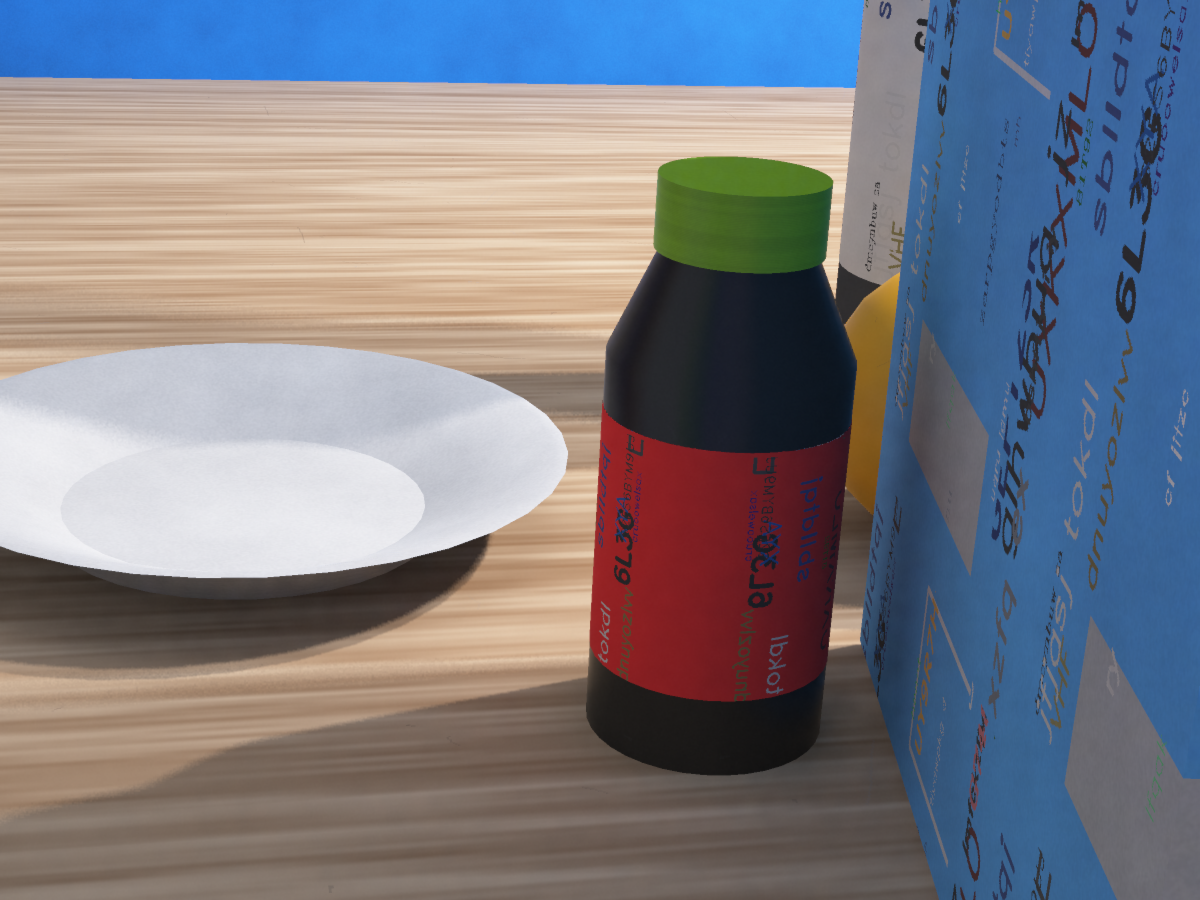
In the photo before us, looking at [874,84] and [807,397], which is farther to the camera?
[874,84]

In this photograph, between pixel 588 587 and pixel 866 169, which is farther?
pixel 866 169

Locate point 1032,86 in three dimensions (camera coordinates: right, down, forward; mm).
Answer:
(61, -52, 279)

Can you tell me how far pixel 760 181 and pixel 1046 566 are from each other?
0.100 metres

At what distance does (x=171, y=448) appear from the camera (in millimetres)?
477

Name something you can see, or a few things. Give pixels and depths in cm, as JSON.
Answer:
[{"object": "bottle", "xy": [722, 476], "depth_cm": 33.1}]

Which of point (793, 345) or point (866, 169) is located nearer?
point (793, 345)

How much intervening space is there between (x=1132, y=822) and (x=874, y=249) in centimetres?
31.0

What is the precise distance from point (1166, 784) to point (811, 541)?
13.8cm

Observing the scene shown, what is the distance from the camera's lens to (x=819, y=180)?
335mm

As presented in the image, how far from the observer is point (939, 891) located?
317 millimetres

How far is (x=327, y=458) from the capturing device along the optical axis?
47.6 centimetres

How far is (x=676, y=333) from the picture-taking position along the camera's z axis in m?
0.330

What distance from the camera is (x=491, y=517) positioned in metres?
0.415

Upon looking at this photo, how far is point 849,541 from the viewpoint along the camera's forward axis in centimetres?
45.5

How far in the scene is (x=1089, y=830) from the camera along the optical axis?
0.769 feet

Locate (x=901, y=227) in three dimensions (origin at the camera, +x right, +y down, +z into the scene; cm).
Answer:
(7.8, -5.7, 50.5)
